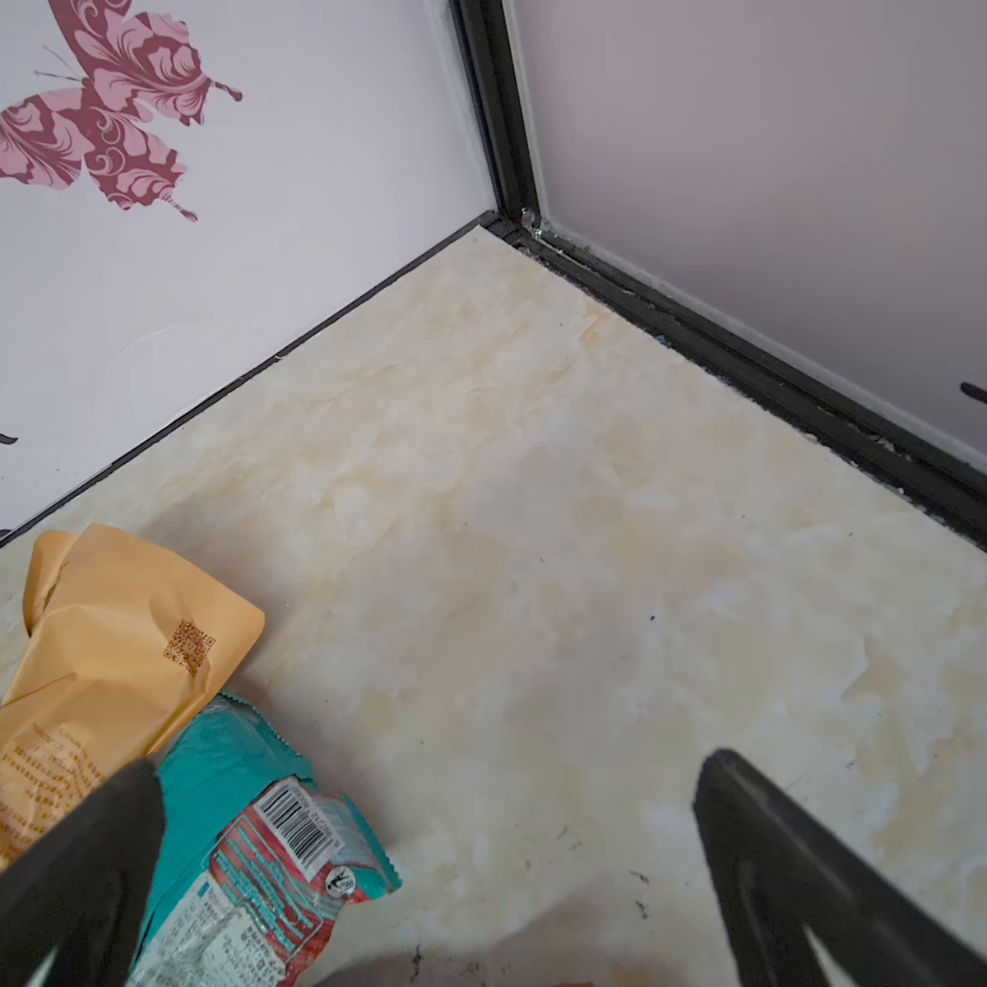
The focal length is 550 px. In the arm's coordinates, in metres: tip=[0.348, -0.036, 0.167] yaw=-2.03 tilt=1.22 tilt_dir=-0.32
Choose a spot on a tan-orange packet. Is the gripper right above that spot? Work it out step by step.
Tan-orange packet: pixel (71, 683)
Going straight down, the gripper lands at: (573, 895)
Offset right in the picture ≈ -0.213 m
Offset up in the picture ≈ 0.080 m
Picture right, in the arm's axes = (cos(yaw), sin(yaw)) = (cos(-2.03), sin(-2.03)) = (-0.443, -0.896)
Picture up, in the arm's axes = (-sin(yaw), cos(yaw)) = (0.896, -0.443)
Move = offset right × picture right + offset up × picture up = -0.213 × (-0.443, -0.896) + 0.080 × (0.896, -0.443) = (0.166, 0.155) m
Target = tip + move = (0.348, -0.036) + (0.166, 0.155) = (0.514, 0.119) m
Length of the move = √(0.166² + 0.155²) = 0.227 m
Lined up (within 0.02 m)? 0.227 ≥ 0.02, so no
